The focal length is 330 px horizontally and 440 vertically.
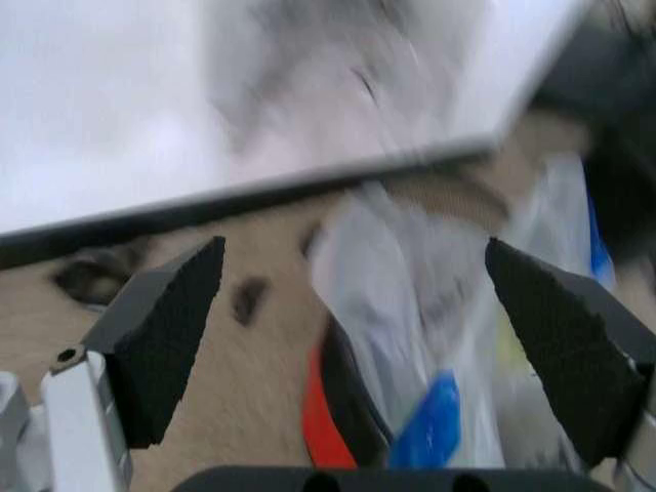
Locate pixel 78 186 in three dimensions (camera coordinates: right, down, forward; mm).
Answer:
(-300, -57, 400)

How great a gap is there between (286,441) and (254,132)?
31.3 cm

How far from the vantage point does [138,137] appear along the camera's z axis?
39.4cm

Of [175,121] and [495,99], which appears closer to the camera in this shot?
[175,121]

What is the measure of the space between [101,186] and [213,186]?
0.140 meters

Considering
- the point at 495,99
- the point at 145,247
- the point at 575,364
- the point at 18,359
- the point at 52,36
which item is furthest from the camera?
the point at 495,99

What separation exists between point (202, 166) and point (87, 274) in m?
0.191

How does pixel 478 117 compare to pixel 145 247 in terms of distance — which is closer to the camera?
pixel 145 247

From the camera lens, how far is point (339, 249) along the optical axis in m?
0.262

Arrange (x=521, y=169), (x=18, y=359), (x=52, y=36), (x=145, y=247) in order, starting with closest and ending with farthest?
(x=52, y=36) → (x=18, y=359) → (x=145, y=247) → (x=521, y=169)

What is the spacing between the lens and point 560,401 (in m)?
0.090

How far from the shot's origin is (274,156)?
508 mm

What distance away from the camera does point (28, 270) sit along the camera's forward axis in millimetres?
439

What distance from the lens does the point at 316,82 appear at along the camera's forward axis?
0.429 metres

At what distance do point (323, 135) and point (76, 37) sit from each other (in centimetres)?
31.6

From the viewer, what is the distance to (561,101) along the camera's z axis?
3.043 feet

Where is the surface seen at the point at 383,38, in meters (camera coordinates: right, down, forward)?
(0.067, -0.182, 0.383)

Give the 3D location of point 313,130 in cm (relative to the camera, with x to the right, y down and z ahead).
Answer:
(-1.9, -13.5, 50.7)

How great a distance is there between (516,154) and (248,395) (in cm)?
78.2

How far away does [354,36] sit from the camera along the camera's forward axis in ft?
1.291

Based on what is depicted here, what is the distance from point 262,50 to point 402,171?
0.412 m

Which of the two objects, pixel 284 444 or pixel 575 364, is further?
pixel 284 444

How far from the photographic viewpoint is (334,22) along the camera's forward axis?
372 mm
